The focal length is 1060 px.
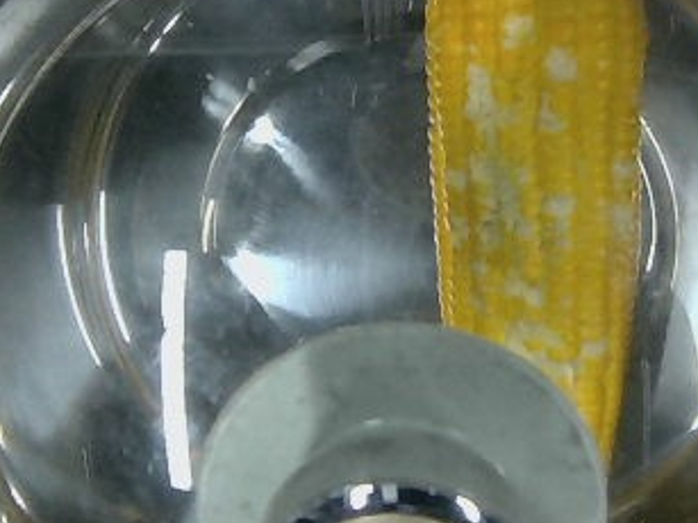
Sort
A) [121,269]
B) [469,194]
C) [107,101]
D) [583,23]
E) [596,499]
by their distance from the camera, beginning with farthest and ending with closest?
[121,269] → [107,101] → [469,194] → [583,23] → [596,499]

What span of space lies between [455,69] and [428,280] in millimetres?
93

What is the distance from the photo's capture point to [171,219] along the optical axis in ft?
0.972

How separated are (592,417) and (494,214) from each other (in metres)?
0.059

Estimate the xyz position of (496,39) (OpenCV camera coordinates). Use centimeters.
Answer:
(3.2, -4.7, 22.2)

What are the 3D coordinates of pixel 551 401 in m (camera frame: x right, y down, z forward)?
(0.033, 0.023, 0.176)

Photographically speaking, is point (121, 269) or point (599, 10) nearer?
point (599, 10)

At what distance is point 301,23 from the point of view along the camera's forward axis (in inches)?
10.61

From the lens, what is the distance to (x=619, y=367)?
0.259 metres

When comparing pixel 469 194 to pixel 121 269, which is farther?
pixel 121 269

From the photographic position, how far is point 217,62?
27.6 centimetres

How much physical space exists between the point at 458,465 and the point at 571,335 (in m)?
0.095

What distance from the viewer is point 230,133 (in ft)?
0.962

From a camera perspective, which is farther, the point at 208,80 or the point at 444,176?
the point at 208,80

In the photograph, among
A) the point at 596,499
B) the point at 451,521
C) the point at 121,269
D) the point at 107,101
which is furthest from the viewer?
the point at 121,269

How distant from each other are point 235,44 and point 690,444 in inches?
6.62

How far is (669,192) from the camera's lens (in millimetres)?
288

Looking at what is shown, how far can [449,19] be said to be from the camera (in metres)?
0.229

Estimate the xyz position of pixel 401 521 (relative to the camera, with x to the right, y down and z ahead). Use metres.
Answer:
(0.008, 0.037, 0.155)

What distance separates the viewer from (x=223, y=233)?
12.06 inches

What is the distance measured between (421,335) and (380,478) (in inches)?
1.03

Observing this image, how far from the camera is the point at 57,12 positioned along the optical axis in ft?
0.668
